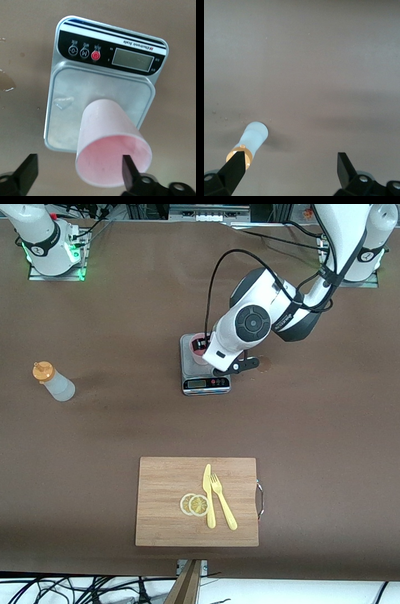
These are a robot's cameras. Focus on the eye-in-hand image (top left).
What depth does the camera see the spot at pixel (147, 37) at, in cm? 20.9
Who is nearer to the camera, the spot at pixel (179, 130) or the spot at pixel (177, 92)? spot at pixel (177, 92)
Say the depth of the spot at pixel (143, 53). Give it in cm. 21.7
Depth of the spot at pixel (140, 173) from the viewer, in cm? 12.6
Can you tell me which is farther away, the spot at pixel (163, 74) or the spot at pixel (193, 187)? spot at pixel (193, 187)
